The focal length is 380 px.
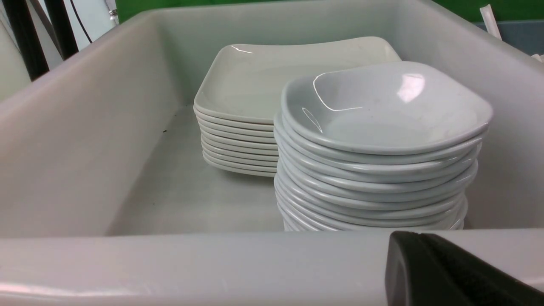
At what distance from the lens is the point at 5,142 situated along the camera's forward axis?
0.867ft

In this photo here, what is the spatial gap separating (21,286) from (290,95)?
0.193 metres

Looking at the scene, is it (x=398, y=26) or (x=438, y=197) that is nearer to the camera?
(x=438, y=197)

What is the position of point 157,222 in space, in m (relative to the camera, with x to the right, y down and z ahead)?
(-0.109, 0.061, 0.360)

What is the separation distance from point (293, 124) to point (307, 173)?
0.029 m

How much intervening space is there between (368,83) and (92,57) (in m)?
0.265

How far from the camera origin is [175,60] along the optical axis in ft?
1.869

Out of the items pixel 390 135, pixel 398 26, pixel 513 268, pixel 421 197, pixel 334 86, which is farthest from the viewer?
pixel 398 26

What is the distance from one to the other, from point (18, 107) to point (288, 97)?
19.6 centimetres

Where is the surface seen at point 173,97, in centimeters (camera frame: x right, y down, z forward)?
(-14.9, -8.9, 57.0)

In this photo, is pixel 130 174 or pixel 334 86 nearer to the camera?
pixel 334 86

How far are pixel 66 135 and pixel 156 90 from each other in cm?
20.2

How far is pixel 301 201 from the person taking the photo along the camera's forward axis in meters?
0.229

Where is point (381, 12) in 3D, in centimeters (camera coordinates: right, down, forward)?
(15.2, -20.5, 54.7)

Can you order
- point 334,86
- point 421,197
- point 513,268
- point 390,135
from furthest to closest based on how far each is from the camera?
1. point 334,86
2. point 390,135
3. point 421,197
4. point 513,268

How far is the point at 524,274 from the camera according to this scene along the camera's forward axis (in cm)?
11.4

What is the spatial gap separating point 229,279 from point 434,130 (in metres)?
0.181

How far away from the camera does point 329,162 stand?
8.14 inches

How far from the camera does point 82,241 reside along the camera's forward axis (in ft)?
0.462

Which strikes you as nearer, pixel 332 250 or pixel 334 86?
pixel 332 250

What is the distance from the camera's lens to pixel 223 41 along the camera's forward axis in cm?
56.5

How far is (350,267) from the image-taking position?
124 millimetres

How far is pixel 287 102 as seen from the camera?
258 mm
